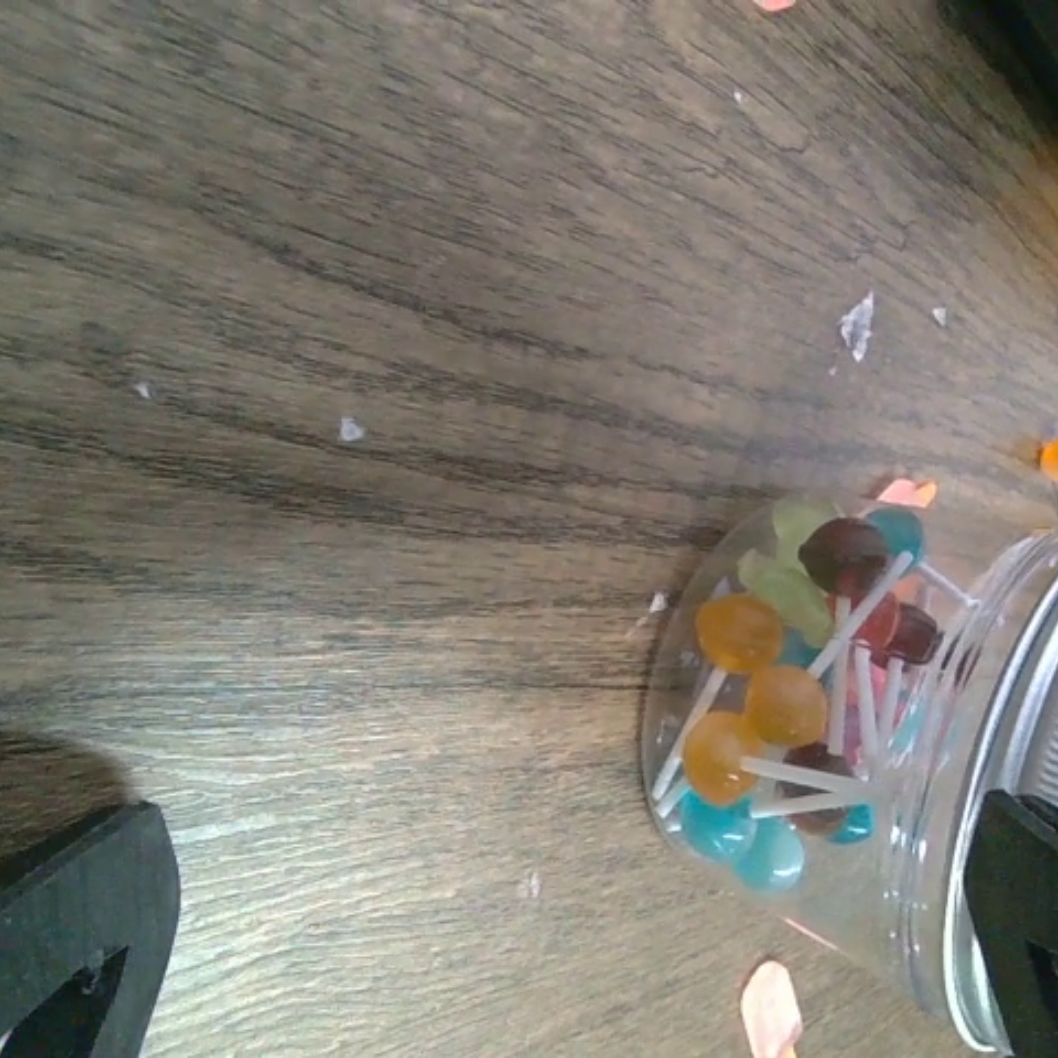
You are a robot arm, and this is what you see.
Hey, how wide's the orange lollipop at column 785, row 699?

Looks like 0.5 in.

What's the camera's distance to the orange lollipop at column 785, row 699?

Looks like 5.3 in.

